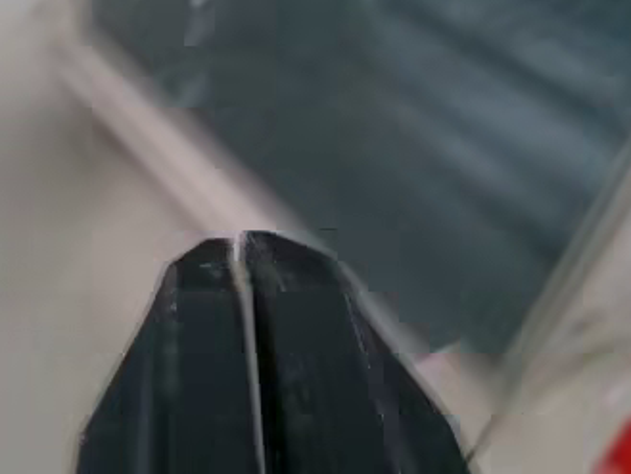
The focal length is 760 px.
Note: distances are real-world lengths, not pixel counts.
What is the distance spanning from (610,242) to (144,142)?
204mm

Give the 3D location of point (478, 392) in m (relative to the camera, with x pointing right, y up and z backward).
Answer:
(0.046, -0.045, -0.231)

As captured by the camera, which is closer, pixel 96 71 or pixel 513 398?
pixel 513 398

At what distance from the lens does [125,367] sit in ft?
0.235

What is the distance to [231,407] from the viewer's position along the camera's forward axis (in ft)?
0.212

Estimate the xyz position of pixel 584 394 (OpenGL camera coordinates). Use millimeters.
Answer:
(65, -39, -200)

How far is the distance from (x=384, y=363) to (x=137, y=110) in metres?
0.281

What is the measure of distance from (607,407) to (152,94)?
226 millimetres

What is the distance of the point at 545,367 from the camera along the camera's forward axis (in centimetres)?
20.8

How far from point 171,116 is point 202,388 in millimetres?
277

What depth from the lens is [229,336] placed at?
7.1cm

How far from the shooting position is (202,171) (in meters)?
0.309

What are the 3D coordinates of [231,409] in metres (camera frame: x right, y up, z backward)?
(-0.007, -0.015, -0.064)

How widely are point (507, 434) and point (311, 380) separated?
16.8 cm

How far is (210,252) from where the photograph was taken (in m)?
0.086

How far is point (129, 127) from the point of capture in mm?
330

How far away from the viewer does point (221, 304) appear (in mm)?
74

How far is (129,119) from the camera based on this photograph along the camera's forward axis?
0.330 metres

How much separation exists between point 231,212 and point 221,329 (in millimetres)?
227
